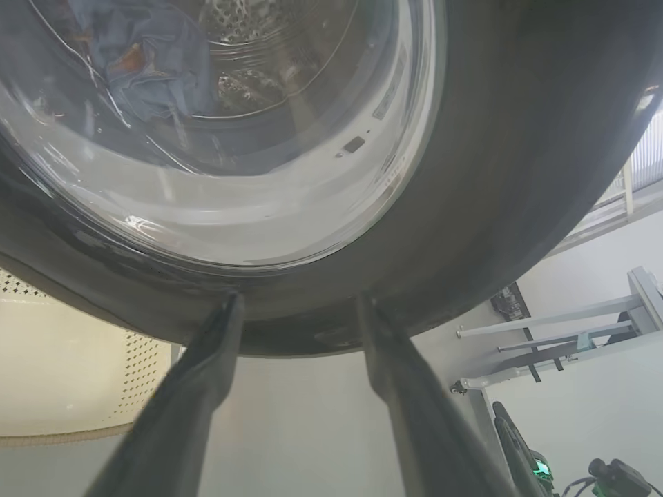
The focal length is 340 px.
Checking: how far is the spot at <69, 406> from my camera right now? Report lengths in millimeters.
About 418 mm
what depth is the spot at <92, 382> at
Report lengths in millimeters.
About 445 mm
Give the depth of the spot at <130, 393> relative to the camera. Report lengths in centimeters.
About 40.7 cm
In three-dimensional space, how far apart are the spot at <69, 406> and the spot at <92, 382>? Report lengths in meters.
About 0.038 m
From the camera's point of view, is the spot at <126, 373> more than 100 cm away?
Nope
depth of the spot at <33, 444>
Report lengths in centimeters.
About 36.9 cm
